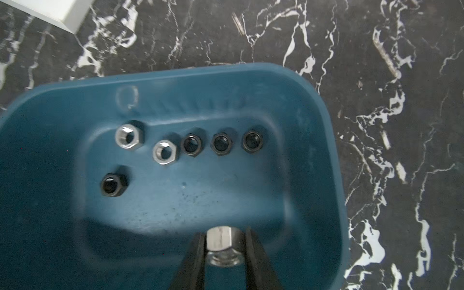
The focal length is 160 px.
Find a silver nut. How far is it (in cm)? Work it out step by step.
Location: (224, 238)
Opposite edges: (224, 267), (226, 226)
Apparent span = sqrt((226 - 224)**2 + (267 - 226)**2) = 41 px
Real span ~ 2.0 cm
Distance = focal length * real span / apparent span = 160 * 2.0 / 41 = 7.8 cm
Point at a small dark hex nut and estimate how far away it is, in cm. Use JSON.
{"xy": [113, 185], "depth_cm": 16.7}
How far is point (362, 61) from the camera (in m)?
0.19
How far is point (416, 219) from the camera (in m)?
0.17
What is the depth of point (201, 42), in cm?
19.5
